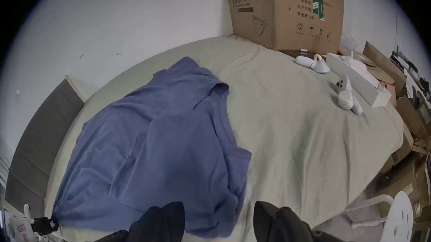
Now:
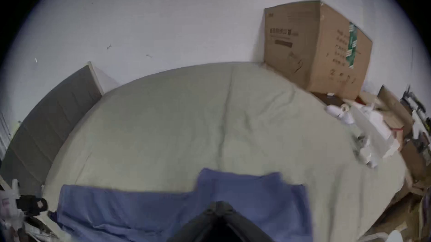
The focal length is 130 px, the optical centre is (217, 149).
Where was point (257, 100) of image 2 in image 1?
[215, 65]
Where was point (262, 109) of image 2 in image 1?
[218, 71]
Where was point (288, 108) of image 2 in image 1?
[248, 65]
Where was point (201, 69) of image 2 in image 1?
[169, 52]
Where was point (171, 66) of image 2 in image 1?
[142, 58]
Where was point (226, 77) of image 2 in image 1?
[190, 54]
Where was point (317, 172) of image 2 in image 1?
[279, 117]
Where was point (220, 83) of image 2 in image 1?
hidden
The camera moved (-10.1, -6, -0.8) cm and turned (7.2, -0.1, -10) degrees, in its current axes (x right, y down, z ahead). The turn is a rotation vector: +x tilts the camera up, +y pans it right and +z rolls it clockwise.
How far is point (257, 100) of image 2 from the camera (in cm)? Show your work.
Same point in image 1: (215, 65)
Lens distortion: too large to triangulate
Estimated depth ≈ 42.3 cm
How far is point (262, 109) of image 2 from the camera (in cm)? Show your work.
Same point in image 1: (218, 71)
Lens distortion: too large to triangulate
Estimated depth ≈ 38.2 cm
